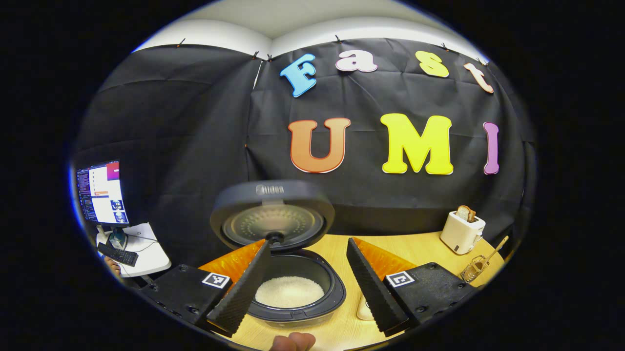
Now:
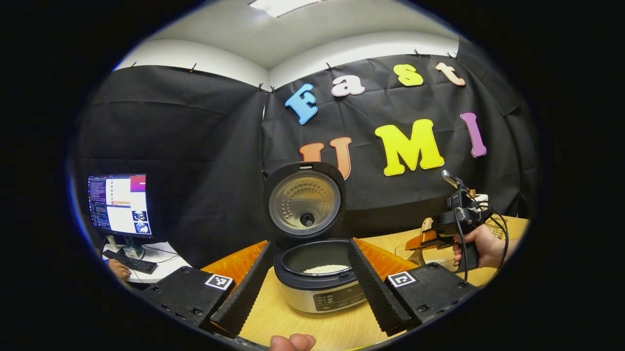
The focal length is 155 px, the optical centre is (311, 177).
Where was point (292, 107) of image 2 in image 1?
[287, 77]
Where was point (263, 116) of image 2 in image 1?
[254, 86]
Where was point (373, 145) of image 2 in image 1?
[375, 133]
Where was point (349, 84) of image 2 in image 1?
[358, 59]
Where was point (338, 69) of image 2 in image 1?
[348, 43]
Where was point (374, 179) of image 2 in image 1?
[369, 173]
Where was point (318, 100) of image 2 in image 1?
[318, 72]
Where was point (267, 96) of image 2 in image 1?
[262, 65]
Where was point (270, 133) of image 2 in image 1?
[259, 104]
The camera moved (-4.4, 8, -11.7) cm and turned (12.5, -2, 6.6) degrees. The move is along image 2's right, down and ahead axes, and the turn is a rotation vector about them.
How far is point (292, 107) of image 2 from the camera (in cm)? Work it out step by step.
Same point in image 1: (287, 77)
Lens distortion: too large to triangulate
Depth ≈ 101.0 cm
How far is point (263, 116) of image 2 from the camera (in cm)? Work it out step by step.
Same point in image 1: (254, 86)
Lens distortion: too large to triangulate
Depth ≈ 108.2 cm
